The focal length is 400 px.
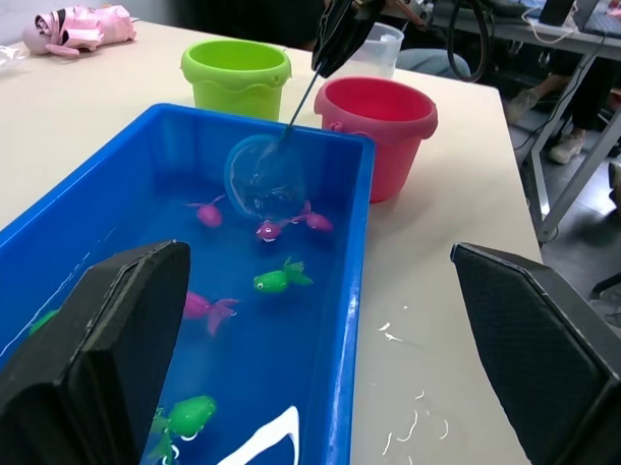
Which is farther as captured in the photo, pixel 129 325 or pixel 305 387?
pixel 305 387

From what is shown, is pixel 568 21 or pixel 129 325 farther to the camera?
pixel 568 21

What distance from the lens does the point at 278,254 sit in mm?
305

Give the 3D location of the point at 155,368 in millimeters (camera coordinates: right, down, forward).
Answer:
(-29, 26, 74)

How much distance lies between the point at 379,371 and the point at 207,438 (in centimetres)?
10.8

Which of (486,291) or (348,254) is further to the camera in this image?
(348,254)

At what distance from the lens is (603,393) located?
57 mm

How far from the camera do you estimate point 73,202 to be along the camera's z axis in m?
0.247

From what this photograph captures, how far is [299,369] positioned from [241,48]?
0.382 m

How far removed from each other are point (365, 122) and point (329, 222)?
0.089 meters

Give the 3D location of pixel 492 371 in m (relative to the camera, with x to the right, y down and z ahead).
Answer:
(0.038, 0.029, 0.084)

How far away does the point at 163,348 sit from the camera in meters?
0.079

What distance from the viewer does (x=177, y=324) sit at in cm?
9.0

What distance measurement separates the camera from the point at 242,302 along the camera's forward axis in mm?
262

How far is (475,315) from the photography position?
0.092 m

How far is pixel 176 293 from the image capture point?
0.287 feet

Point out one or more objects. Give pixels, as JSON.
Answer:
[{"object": "cup", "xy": [378, 48]}]

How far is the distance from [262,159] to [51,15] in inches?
20.15
